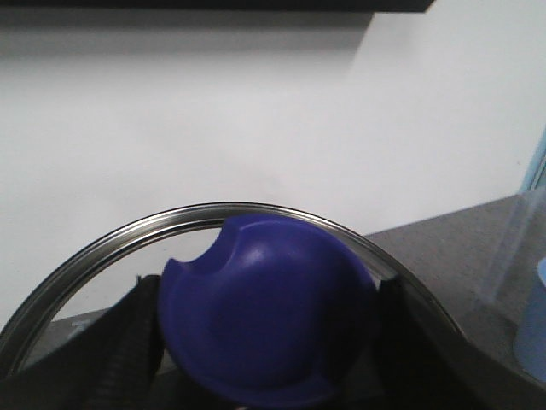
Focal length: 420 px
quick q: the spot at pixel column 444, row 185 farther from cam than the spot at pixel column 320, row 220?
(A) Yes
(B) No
A
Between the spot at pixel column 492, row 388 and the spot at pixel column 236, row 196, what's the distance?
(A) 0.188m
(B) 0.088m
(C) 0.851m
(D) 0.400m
D
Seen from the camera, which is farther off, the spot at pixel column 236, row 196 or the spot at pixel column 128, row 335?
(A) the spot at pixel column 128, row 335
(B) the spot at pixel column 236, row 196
B
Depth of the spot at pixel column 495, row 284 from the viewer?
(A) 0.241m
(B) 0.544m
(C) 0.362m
B
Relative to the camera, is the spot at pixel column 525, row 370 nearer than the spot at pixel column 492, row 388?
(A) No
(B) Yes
A
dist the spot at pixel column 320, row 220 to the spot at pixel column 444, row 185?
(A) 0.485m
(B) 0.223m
A
